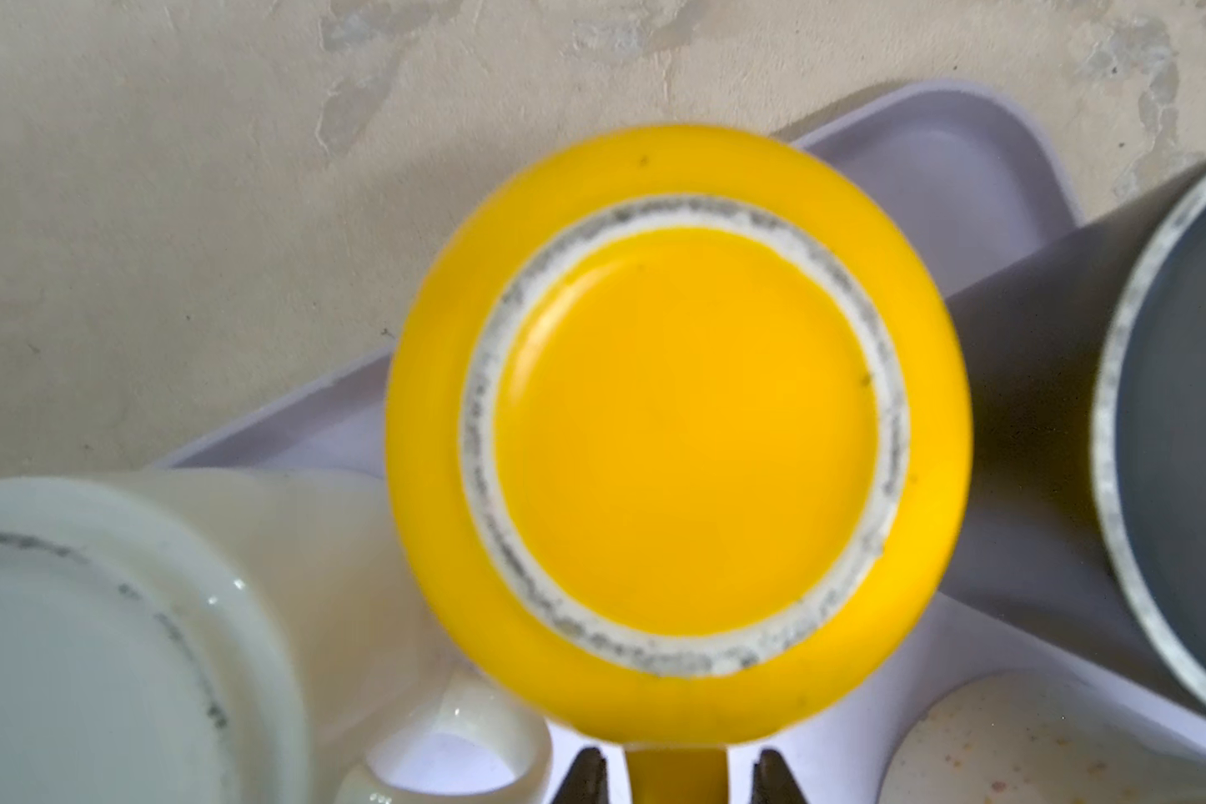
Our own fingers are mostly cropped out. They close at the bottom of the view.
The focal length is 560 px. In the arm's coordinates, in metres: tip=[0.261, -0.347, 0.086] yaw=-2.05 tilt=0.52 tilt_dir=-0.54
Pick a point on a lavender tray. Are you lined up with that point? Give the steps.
Lavender tray: at (955, 178)
Spot straight below the gripper: (680, 787)
Gap right in the picture ≈ 0.085 m
Gap up in the picture ≈ 0.133 m
Picture right, in the arm's axes = (cos(yaw), sin(yaw)) = (cos(-2.05), sin(-2.05)) = (-0.461, -0.887)
Picture up, in the arm's axes = (-sin(yaw), cos(yaw)) = (0.887, -0.461)
Move = gap right · picture right + gap up · picture up = 0.085 · (-0.461, -0.887) + 0.133 · (0.887, -0.461) = (0.079, -0.137) m
Target = tip + move = (0.261, -0.347) + (0.079, -0.137) = (0.340, -0.484) m
Distance to move = √(0.079² + (-0.137)²) = 0.158 m
Lined up (within 0.02 m)? 0.158 ≥ 0.02, so no
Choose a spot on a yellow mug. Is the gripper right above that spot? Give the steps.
Yellow mug: at (677, 431)
Spot straight below the gripper: (680, 787)
Gap right in the picture ≈ -0.001 m
Gap up in the picture ≈ 0.052 m
Picture right, in the arm's axes = (cos(yaw), sin(yaw)) = (cos(-2.05), sin(-2.05)) = (-0.461, -0.887)
Picture up, in the arm's axes = (-sin(yaw), cos(yaw)) = (0.887, -0.461)
Move = gap right · picture right + gap up · picture up = -0.001 · (-0.461, -0.887) + 0.052 · (0.887, -0.461) = (0.047, -0.023) m
Target = tip + move = (0.261, -0.347) + (0.047, -0.023) = (0.308, -0.370) m
Distance to move = √(0.047² + (-0.023)²) = 0.052 m
Lined up (within 0.02 m)? 0.052 ≥ 0.02, so no
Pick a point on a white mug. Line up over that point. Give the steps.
White mug: at (89, 716)
Spot straight below the gripper: (680, 787)
Gap right in the picture ≈ -0.084 m
Gap up in the picture ≈ 0.016 m
Picture right, in the arm's axes = (cos(yaw), sin(yaw)) = (cos(-2.05), sin(-2.05)) = (-0.461, -0.887)
Picture up, in the arm's axes = (-sin(yaw), cos(yaw)) = (0.887, -0.461)
Move = gap right · picture right + gap up · picture up = -0.084 · (-0.461, -0.887) + 0.016 · (0.887, -0.461) = (0.053, 0.067) m
Target = tip + move = (0.261, -0.347) + (0.053, 0.067) = (0.314, -0.280) m
Distance to move = √(0.053² + 0.067²) = 0.085 m
Lined up before moving (within 0.02 m)? 0.085 ≥ 0.02, so no
